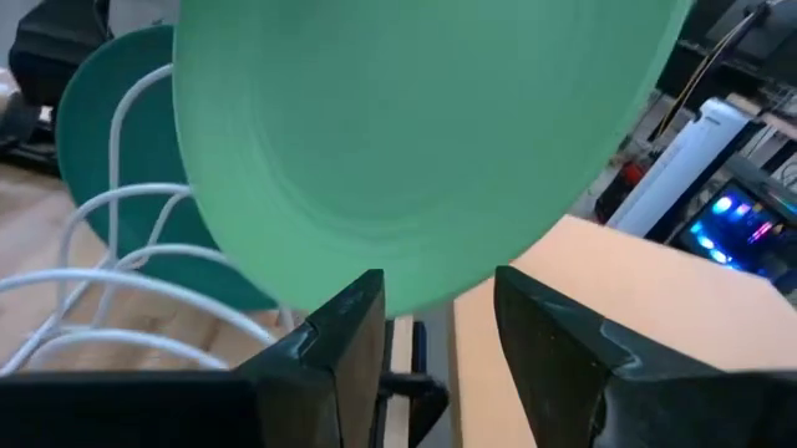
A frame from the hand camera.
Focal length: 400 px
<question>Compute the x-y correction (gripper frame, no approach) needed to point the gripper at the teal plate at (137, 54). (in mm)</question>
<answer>Move 180 mm to the left and 66 mm up.</answer>
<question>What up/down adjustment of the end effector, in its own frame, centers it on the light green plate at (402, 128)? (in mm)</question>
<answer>Shift 33 mm up.</answer>
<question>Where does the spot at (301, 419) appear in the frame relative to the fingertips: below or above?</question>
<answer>In the frame, the spot at (301, 419) is below the fingertips.</answer>
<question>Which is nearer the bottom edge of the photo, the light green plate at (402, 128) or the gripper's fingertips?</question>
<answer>The gripper's fingertips are nearer the bottom of the photo than the light green plate at (402, 128).</answer>
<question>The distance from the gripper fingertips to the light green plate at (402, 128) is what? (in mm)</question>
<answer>I estimate 78 mm.</answer>
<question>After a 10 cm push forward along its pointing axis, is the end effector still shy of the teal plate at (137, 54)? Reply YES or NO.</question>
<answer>YES</answer>
